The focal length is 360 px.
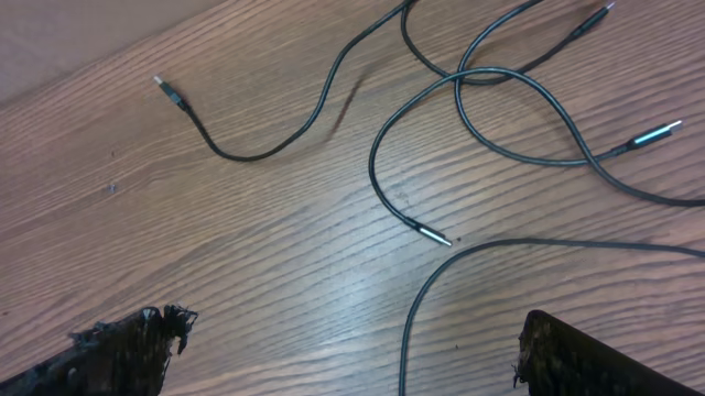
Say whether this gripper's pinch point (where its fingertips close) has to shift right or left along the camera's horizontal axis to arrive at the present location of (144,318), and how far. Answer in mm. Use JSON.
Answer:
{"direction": "left", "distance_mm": 47}

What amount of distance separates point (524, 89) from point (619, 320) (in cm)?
20.0

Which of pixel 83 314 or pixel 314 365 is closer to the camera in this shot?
pixel 314 365

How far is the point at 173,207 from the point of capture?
1.178 feet

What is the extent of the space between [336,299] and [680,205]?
282 mm

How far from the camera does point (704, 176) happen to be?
0.274m

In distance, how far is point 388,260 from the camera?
0.308 m

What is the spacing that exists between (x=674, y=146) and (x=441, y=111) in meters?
0.185

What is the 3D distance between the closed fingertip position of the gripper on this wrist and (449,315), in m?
0.221

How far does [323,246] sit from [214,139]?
16.1 centimetres

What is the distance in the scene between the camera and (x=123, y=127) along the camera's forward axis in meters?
0.390

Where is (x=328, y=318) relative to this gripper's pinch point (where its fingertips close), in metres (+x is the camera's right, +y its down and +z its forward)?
(-0.018, 0.071, 0.214)

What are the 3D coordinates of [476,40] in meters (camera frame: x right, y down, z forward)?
(0.113, -0.139, 0.317)

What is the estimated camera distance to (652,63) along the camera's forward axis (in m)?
0.297

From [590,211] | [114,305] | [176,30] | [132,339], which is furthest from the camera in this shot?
[176,30]

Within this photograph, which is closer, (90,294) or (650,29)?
(650,29)

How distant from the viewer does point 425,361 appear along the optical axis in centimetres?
28.7

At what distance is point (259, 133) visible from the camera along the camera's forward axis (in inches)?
14.00

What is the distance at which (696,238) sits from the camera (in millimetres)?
267

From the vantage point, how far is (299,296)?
31.8 centimetres

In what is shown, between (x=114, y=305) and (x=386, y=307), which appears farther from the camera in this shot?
(x=114, y=305)

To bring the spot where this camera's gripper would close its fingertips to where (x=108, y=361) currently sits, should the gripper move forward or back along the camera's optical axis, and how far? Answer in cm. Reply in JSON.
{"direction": "back", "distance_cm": 2.6}

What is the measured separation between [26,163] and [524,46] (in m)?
0.545

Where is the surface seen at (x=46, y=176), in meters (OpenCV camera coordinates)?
(-0.341, -0.022, 0.398)

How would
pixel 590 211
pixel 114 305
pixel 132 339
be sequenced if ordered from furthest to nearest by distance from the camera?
1. pixel 114 305
2. pixel 590 211
3. pixel 132 339

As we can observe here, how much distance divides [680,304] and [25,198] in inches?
24.71

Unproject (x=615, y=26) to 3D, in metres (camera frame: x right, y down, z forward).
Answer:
(0.232, -0.147, 0.308)
